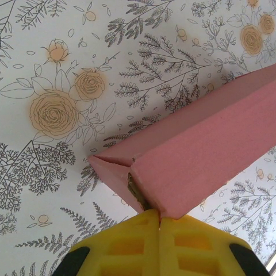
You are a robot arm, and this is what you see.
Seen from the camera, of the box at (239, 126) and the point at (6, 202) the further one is the point at (6, 202).
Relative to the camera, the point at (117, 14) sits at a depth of 222 mm.
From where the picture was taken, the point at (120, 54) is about 223 mm away.
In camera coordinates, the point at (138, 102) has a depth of 228 mm.
